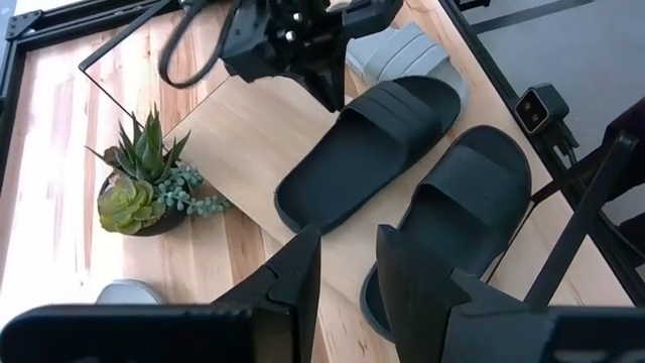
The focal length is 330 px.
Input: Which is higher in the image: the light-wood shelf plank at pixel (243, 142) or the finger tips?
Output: the light-wood shelf plank at pixel (243, 142)
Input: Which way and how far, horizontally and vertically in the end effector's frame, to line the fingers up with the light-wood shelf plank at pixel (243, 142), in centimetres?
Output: left by 11.3 centimetres, down by 3.5 centimetres
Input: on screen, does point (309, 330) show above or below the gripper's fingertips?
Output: below
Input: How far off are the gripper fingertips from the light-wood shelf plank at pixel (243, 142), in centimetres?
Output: 32.7 centimetres
